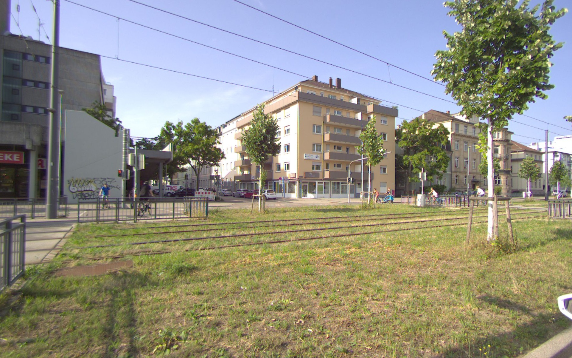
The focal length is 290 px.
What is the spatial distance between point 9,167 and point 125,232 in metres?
36.7

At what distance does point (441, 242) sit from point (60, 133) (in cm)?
3196

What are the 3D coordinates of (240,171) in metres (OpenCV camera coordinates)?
(-9.43, -1.78, 58.30)

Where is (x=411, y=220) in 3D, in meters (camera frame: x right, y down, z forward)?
(5.57, 1.69, 13.27)

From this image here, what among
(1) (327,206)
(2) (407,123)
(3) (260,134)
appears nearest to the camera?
(3) (260,134)

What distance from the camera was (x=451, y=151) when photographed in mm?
64668

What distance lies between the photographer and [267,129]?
17.3m

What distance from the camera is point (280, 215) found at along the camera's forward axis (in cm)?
1437

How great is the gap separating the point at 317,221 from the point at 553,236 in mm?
7561

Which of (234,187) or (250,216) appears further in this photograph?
(234,187)

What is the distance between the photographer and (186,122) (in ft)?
120

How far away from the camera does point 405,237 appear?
876 centimetres

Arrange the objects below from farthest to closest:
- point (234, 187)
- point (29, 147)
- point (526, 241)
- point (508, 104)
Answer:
point (234, 187)
point (29, 147)
point (526, 241)
point (508, 104)

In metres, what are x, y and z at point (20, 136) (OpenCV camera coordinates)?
(-22.69, -3.66, 24.83)

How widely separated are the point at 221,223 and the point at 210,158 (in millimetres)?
28120

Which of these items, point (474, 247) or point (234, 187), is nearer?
point (474, 247)

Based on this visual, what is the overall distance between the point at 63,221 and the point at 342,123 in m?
42.3

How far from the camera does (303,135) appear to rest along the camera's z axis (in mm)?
44062

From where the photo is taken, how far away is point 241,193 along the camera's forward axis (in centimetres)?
5113

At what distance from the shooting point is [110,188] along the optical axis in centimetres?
2850

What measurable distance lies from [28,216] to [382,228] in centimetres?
1510

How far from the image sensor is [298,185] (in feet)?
144

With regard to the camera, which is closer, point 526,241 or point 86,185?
point 526,241
